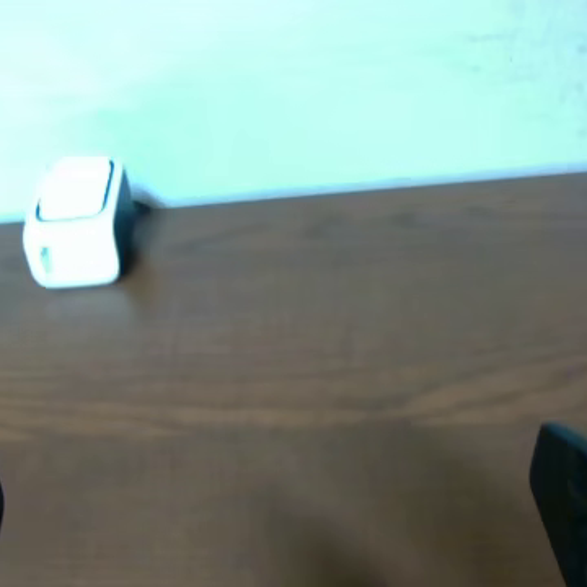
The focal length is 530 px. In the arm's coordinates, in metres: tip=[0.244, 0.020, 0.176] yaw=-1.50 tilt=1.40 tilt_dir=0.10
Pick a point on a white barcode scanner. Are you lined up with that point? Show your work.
White barcode scanner: pixel (79, 230)
Where the gripper would land if lowered vertically: below the image
Error right in the image ≈ -0.180 m
Error up in the image ≈ 0.378 m
Image right, in the arm's axes = (cos(yaw), sin(yaw)) = (cos(-1.50), sin(-1.50)) = (0.071, -0.997)
Image up, in the arm's axes = (-sin(yaw), cos(yaw)) = (0.997, 0.071)
Move = error right × image right + error up × image up = -0.180 × (0.071, -0.997) + 0.378 × (0.997, 0.071) = (0.364, 0.206) m
Target = tip + move = (0.244, 0.020) + (0.364, 0.206) = (0.608, 0.226) m
Length of the move = √(0.364² + 0.206²) = 0.418 m
Lined up (within 0.02 m)? 0.418 ≥ 0.02, so no
